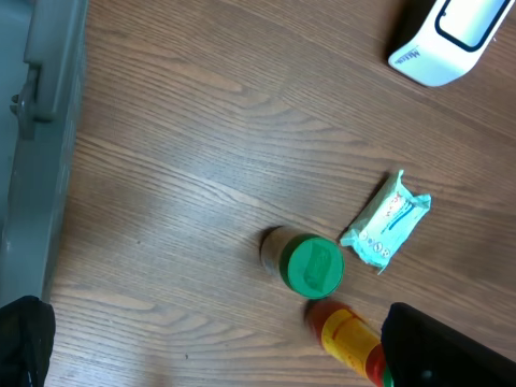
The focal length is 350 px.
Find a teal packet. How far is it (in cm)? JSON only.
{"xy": [380, 230], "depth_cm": 44.2}
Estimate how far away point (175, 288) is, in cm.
42.1
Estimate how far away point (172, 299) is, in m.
0.42
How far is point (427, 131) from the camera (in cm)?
48.7
